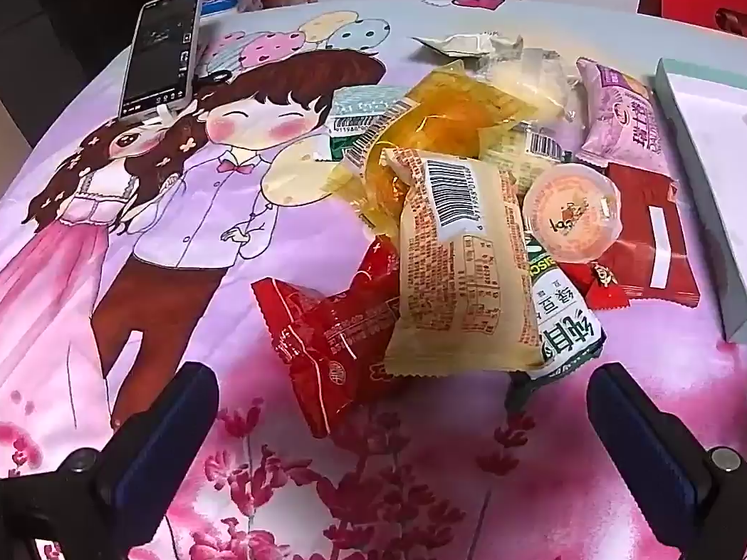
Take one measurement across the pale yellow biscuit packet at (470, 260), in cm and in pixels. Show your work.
True size ≈ 5.1 cm
Edge pixels: (401, 261), (527, 260)
Size in pixels = √((527 − 401)² + (261 − 260)²) = 126 px
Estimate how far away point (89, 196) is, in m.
0.286
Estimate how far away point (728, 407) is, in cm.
15.8
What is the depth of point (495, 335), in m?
0.150
